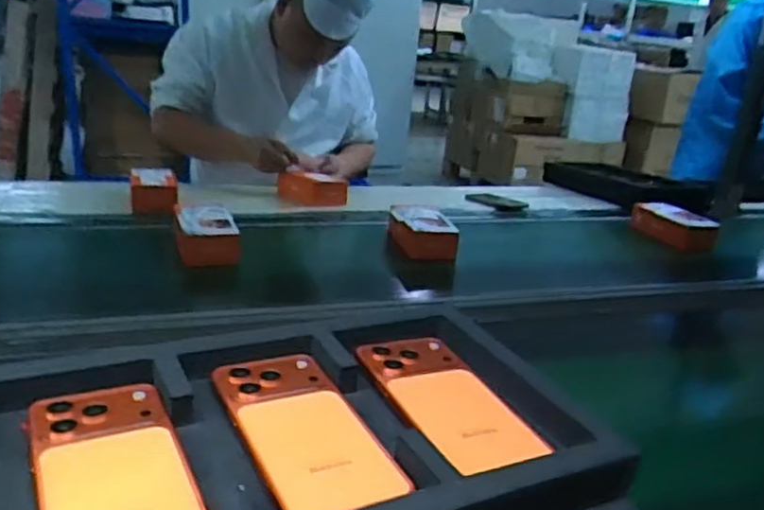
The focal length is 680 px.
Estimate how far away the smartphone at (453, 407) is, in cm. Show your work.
Opposite edges: (356, 349), (552, 451)
Physical size parallel to the image plane ≈ 15.4 cm
Apparent size = sqrt((552 - 356)^2 + (451 - 349)^2) = 221 px
Depth = focal length * physical size / apparent size = 680 * 15.4 / 221 = 47.4 cm
